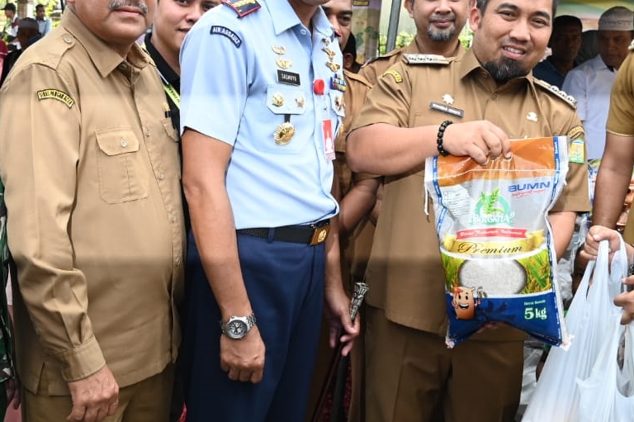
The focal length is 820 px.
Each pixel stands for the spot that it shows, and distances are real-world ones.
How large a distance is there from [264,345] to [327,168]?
55 cm

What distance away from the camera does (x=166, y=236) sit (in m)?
2.06

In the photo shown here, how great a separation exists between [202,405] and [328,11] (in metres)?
2.32

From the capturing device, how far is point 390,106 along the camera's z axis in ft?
9.03

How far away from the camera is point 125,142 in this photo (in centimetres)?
201

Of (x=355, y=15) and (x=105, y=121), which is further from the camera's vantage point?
(x=355, y=15)

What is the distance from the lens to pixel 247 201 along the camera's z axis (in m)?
2.18

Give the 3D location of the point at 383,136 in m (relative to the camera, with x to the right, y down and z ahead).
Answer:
(0.20, -0.23, 2.56)

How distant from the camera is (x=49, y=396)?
1946 mm

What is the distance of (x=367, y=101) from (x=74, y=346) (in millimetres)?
1394

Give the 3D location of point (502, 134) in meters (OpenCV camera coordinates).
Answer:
(0.49, -0.21, 2.27)

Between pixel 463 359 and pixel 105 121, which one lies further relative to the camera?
pixel 463 359

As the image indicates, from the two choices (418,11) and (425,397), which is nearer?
(425,397)

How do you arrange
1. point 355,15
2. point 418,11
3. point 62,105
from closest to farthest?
point 62,105 → point 418,11 → point 355,15

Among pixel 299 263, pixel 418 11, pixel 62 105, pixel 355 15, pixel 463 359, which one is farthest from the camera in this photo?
pixel 355 15

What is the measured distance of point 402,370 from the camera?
2.80 m

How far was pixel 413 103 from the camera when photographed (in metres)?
2.79

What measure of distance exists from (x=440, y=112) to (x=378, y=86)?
23cm

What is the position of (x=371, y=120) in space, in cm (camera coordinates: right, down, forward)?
(17, -29, 272)

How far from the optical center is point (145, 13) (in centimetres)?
205

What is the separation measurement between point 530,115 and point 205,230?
4.14 feet

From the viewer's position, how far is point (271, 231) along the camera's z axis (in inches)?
86.8

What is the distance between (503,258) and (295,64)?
0.78 metres
